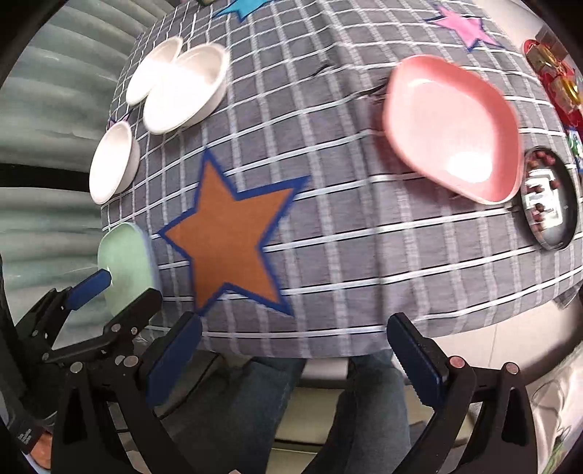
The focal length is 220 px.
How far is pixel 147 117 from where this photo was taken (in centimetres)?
19.5

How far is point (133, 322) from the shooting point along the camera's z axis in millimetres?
93

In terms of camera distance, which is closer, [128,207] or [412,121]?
[412,121]

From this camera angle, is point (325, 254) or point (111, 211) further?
point (111, 211)

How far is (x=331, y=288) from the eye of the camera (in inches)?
7.59

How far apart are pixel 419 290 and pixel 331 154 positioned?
14.2 cm

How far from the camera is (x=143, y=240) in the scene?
23.4 centimetres

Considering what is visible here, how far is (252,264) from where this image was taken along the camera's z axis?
0.691 feet

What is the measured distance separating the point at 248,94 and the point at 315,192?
13.9 cm

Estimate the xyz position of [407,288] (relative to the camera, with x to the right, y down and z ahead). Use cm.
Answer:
(9.9, 3.5, 17.1)

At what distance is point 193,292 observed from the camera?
232 mm

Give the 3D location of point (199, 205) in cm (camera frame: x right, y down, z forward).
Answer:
(-9.8, -4.4, 22.4)

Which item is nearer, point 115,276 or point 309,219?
point 309,219

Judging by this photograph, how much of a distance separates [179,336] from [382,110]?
230mm

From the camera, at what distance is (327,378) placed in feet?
1.972

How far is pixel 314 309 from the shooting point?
0.198 meters

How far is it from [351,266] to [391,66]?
21.5cm

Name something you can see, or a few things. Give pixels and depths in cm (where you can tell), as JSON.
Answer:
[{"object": "pink square plate", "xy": [452, 123], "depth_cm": 14.9}, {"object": "dark round dish", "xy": [549, 204]}]
